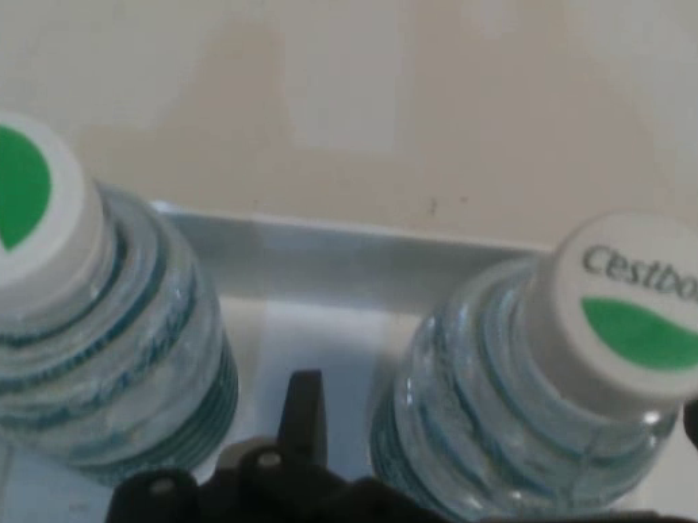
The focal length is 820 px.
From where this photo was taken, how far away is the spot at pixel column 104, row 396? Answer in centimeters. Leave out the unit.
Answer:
16.9
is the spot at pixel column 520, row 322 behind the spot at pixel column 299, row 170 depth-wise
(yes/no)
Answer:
no
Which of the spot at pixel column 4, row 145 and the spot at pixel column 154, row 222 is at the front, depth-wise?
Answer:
spot at pixel column 4, row 145
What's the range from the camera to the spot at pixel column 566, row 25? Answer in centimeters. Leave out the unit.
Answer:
38.4
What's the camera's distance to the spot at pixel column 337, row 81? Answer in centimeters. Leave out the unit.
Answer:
36.2
